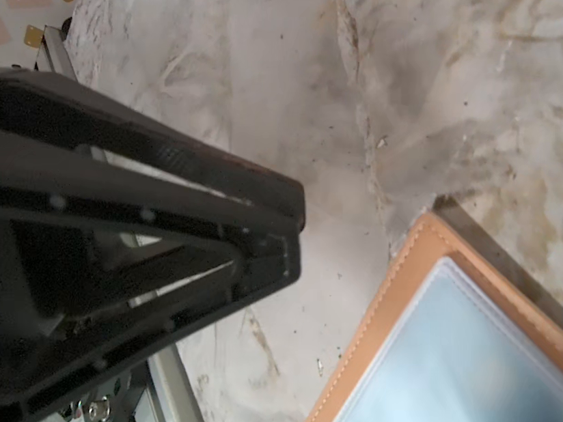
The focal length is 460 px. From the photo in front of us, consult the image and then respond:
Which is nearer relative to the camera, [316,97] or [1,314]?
[1,314]

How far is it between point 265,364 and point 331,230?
0.208 feet

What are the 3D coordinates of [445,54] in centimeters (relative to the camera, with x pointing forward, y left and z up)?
(13.9, -5.3, 4.7)

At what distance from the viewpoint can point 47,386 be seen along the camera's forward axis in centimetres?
11.1

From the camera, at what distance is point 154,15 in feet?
1.09

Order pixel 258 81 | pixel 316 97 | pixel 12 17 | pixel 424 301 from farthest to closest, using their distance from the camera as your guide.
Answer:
1. pixel 12 17
2. pixel 258 81
3. pixel 316 97
4. pixel 424 301

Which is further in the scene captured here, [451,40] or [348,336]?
[348,336]

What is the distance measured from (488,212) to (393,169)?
40 millimetres

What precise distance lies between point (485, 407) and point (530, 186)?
0.06 meters

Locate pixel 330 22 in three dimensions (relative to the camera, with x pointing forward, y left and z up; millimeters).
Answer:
(187, -21, 72)

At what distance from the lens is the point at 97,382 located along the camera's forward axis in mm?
114

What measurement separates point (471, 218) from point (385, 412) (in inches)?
2.36

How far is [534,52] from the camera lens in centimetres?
11.4

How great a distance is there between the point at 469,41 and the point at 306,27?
8.5 centimetres

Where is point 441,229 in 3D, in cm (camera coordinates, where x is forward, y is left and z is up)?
(12.6, -4.6, -0.5)

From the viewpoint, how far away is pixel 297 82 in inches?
7.92

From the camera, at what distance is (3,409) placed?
113 mm

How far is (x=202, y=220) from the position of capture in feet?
0.36

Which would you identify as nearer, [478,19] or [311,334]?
[478,19]

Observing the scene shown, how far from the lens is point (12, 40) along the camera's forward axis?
1.823 ft

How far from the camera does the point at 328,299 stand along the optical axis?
6.83 inches

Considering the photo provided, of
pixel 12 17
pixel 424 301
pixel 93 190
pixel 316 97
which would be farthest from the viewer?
pixel 12 17

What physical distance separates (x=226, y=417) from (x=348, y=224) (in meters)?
0.11
